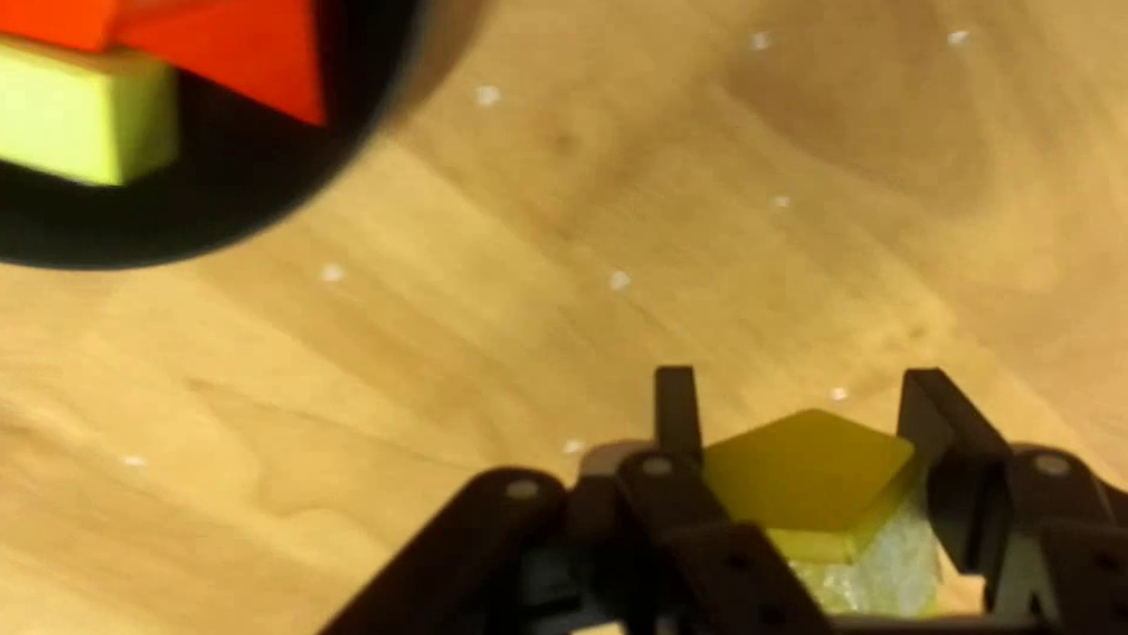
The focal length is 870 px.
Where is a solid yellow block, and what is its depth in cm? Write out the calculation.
Position in the image: (68, 113)
Edge pixels: (50, 173), (66, 50)
Apparent size = √((66 − 50)² + (173 − 50)²) = 124 px
True size ≈ 3.0 cm
Distance from the camera = focal length × true size ÷ apparent size = 870 × 3.0 ÷ 124 = 21.0 cm
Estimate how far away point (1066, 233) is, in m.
0.295
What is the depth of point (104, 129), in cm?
20.6
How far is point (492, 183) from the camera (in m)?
0.270
